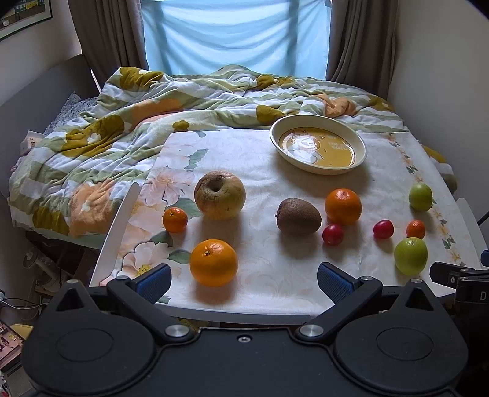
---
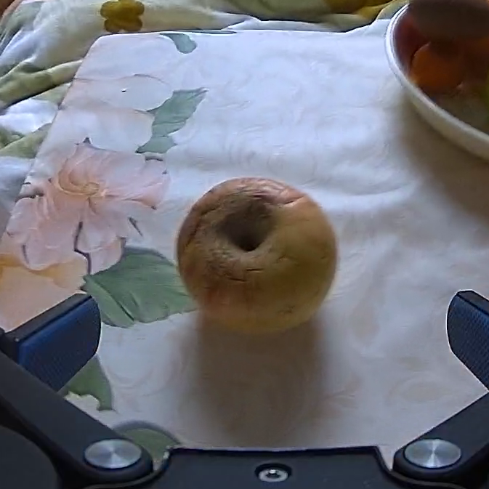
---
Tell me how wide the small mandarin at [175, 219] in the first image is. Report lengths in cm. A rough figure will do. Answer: Close to 4 centimetres.
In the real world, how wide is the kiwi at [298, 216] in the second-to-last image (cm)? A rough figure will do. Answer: Close to 6 centimetres.
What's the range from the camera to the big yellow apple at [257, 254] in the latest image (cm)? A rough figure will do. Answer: Roughly 22 centimetres.
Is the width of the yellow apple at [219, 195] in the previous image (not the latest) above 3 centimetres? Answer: Yes
